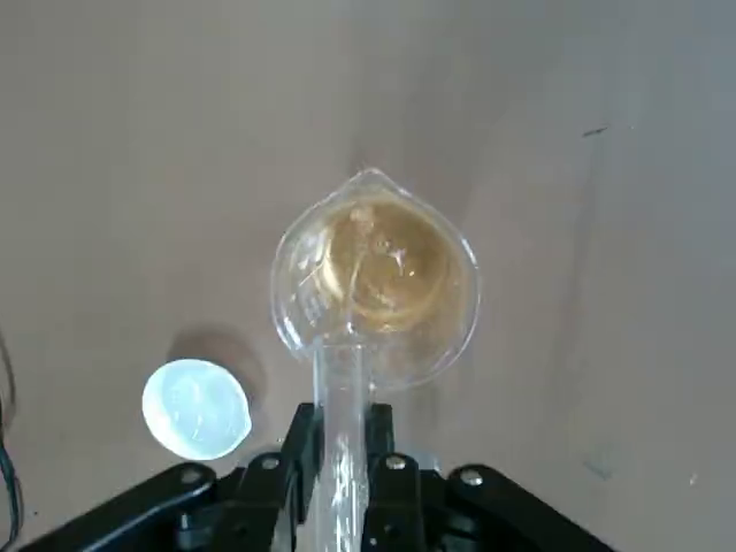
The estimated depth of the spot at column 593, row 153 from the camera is 23.6 cm.
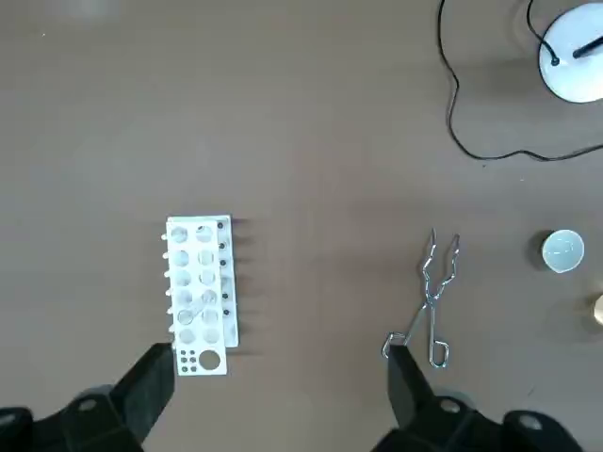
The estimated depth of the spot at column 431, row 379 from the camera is 62.2 cm.
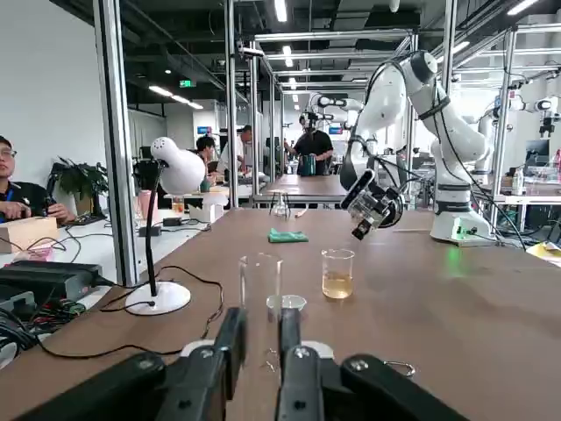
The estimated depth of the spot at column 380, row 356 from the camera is 55.0 cm.
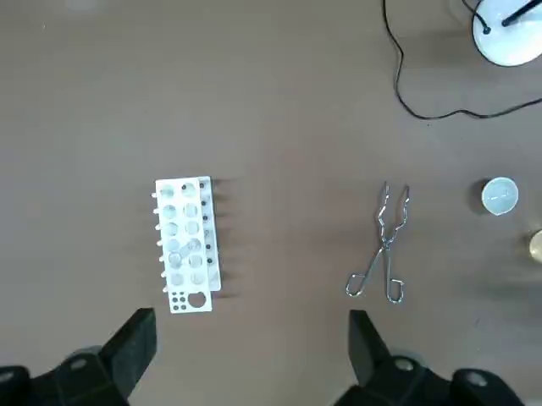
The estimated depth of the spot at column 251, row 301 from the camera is 64.3 cm.
